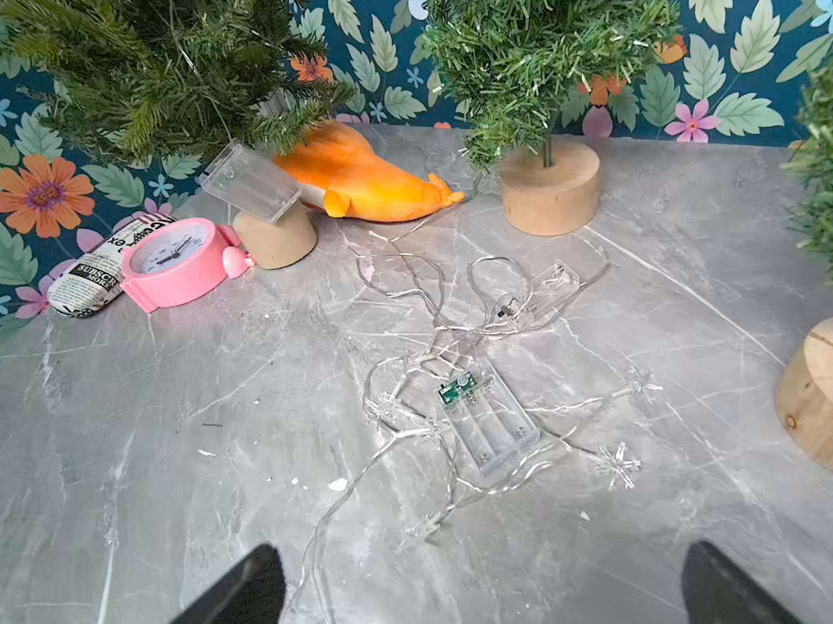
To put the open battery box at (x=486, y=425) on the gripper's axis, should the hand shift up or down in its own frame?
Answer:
down
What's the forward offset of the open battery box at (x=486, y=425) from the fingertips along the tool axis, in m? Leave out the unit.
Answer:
0.195
